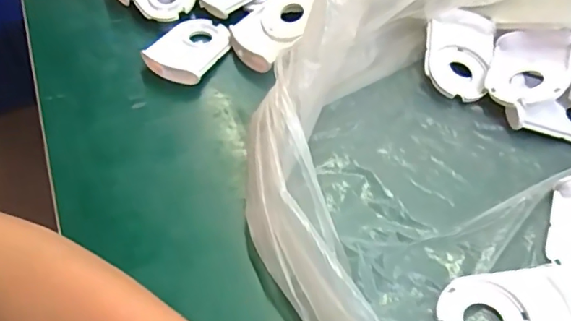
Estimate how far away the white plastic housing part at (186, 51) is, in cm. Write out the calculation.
Opposite edges: (158, 76), (224, 25)
Real size ≈ 7.3 cm
Apparent size = √((224 - 158)² + (76 - 25)²) = 83 px
Focal length ≈ 520 px
Distance = focal length × real size / apparent size = 520 × 7.3 / 83 = 45.7 cm
